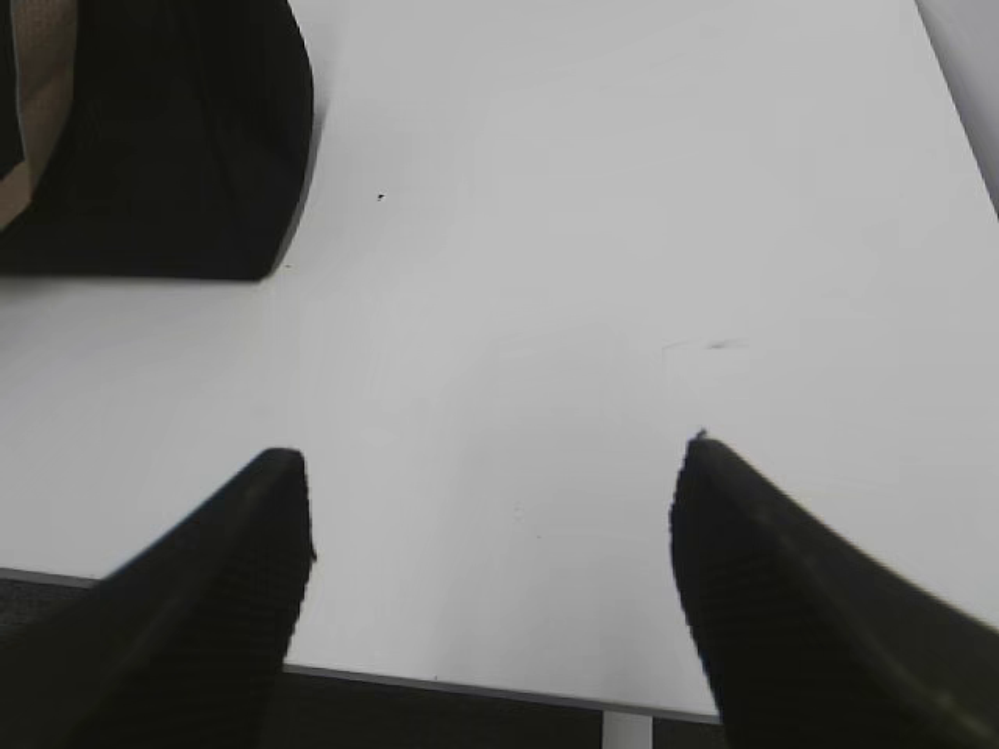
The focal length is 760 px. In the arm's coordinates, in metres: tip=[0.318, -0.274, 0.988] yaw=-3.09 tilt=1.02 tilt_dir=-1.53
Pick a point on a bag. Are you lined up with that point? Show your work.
Bag: at (158, 141)
Where the gripper would land if it went straight down: (475, 723)
Gap right in the image ≈ -0.151 m
Gap up in the image ≈ 0.238 m
Image right, in the arm's axes = (cos(yaw), sin(yaw)) = (cos(-3.09), sin(-3.09)) = (-0.999, -0.052)
Image up, in the arm's axes = (-sin(yaw), cos(yaw)) = (0.052, -0.999)
Move = gap right × image right + gap up × image up = -0.151 × (-0.999, -0.052) + 0.238 × (0.052, -0.999) = (0.163, -0.230) m
Target = tip + move = (0.318, -0.274) + (0.163, -0.230) = (0.481, -0.504) m
Length of the move = √(0.163² + (-0.230)²) = 0.282 m
Lined up (within 0.02 m)? 0.282 ≥ 0.02, so no
